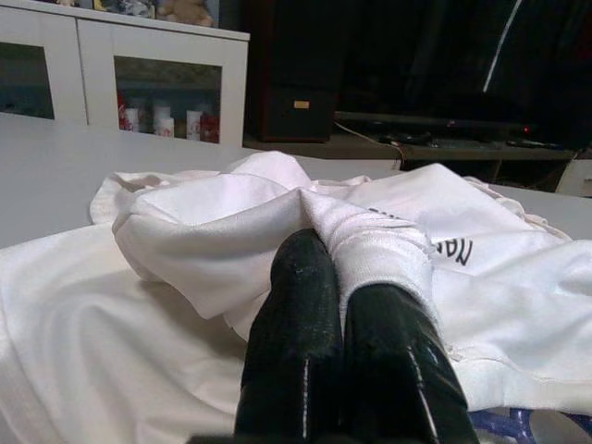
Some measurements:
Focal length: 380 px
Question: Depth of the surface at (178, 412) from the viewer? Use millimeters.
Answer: 139 mm.

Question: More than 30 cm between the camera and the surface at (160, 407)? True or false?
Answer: False.

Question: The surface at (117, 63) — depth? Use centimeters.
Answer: 81.5 cm.

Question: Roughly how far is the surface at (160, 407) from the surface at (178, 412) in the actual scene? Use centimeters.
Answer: 0.7 cm.

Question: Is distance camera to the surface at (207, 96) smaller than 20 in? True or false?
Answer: False.

